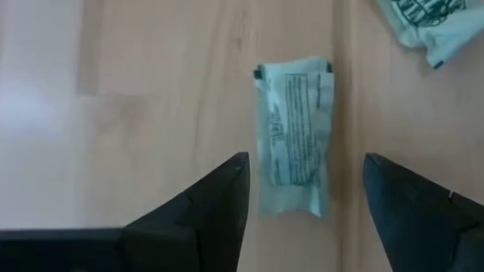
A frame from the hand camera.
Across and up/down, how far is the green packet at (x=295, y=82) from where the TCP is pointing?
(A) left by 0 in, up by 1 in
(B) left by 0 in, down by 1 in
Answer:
(A) left by 0 in, up by 1 in
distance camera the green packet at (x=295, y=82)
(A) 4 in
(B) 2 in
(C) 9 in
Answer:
(A) 4 in
